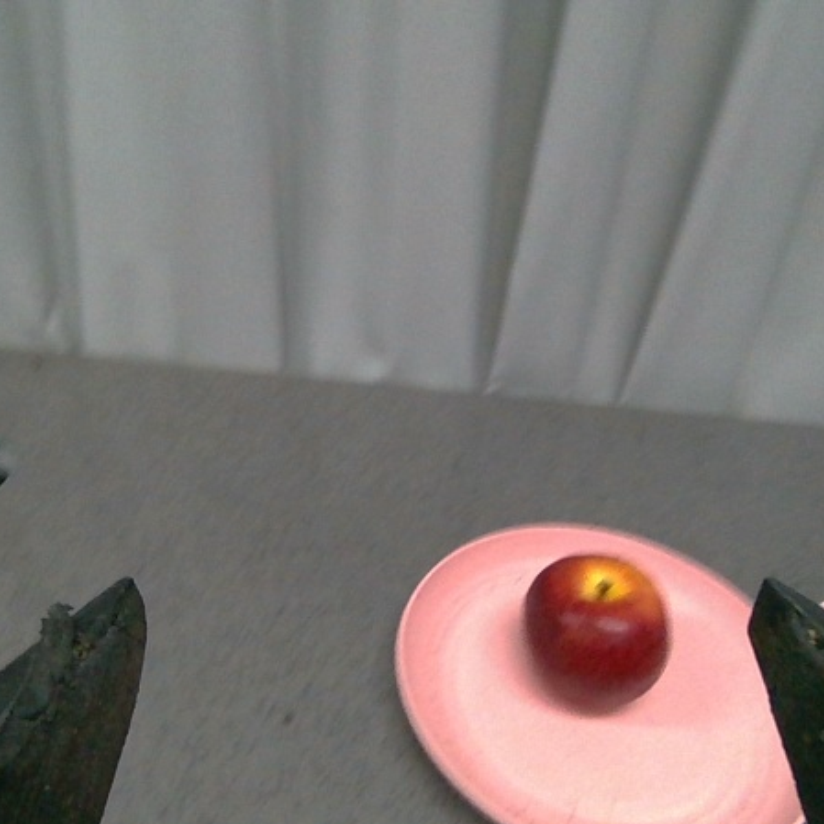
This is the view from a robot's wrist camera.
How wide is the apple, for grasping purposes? 7.2 cm.
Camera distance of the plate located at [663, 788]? 37.0 cm.
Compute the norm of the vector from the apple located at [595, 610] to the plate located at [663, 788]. 9.6 cm.
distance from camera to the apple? 37.8 cm.
